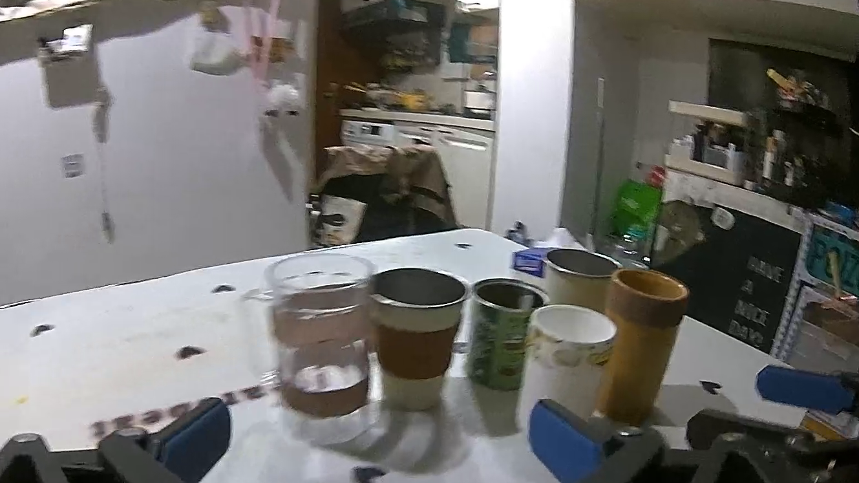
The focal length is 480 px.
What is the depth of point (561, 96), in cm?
172.3
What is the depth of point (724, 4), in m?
1.086
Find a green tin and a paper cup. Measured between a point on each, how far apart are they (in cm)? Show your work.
Green tin: pixel (501, 343), depth ≈ 41.2 cm
Paper cup: pixel (569, 340), depth ≈ 30.5 cm
Offset in the image plane ≈ 2.4 cm
Depth offset = 41.2 − 30.5 = 10.7 cm
Distance = √(offset in the image plane² + depth offset²) = √(2.4² + 10.7²) = 11.0 cm
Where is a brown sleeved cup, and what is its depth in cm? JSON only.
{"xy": [645, 302], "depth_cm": 33.5}
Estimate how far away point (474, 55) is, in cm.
213.0
